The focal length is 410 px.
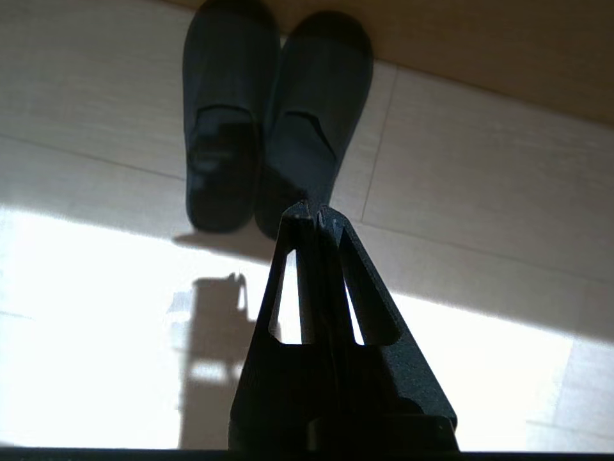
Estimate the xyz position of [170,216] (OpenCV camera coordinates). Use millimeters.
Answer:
(-159, -17, 473)

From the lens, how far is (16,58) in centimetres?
44.3

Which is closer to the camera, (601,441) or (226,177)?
(226,177)

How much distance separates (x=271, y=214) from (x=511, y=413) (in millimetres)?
397

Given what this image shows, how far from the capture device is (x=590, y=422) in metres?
0.552

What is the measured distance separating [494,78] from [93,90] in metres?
0.478

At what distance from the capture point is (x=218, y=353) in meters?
0.485

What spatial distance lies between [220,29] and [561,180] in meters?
0.450

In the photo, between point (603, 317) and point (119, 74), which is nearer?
point (119, 74)

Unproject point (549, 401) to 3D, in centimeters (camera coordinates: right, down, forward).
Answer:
(31.0, 21.9, 54.3)

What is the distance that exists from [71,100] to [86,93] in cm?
1.8

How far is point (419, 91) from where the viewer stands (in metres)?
0.508

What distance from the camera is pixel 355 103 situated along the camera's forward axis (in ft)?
1.545

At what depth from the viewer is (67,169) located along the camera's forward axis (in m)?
0.455

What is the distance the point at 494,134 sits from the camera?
522 mm

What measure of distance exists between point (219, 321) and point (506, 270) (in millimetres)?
360

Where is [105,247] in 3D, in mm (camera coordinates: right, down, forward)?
(-232, 20, 463)

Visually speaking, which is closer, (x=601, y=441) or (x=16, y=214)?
(x=16, y=214)

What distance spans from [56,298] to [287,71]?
14.43 inches

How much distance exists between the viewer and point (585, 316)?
0.546 metres

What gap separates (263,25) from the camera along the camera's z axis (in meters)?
0.453
